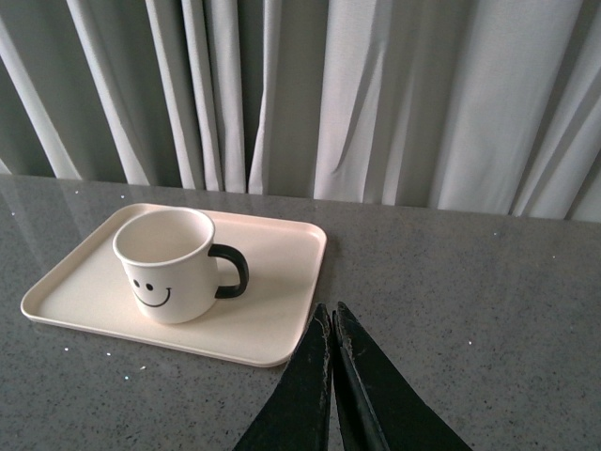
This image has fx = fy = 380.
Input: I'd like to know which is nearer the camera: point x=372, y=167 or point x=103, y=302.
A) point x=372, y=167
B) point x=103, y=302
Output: B) point x=103, y=302
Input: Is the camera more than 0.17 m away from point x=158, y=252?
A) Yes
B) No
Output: A) Yes
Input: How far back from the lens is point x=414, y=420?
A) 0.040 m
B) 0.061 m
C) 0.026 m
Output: B) 0.061 m
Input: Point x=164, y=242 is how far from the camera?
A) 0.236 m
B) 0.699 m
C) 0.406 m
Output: C) 0.406 m
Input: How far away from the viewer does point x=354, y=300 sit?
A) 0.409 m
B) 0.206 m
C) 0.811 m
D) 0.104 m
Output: A) 0.409 m
